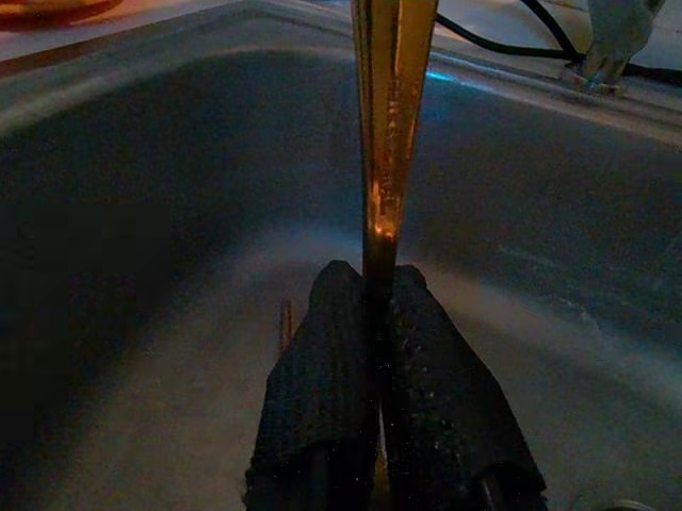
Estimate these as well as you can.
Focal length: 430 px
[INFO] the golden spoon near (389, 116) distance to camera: 7 cm
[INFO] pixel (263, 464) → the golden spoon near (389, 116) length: 6 cm
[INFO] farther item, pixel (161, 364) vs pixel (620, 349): pixel (620, 349)
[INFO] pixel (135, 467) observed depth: 23 cm
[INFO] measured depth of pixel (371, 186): 8 cm
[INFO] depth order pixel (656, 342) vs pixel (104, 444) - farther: pixel (656, 342)
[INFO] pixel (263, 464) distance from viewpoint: 6 cm
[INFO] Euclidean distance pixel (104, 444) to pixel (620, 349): 35 cm
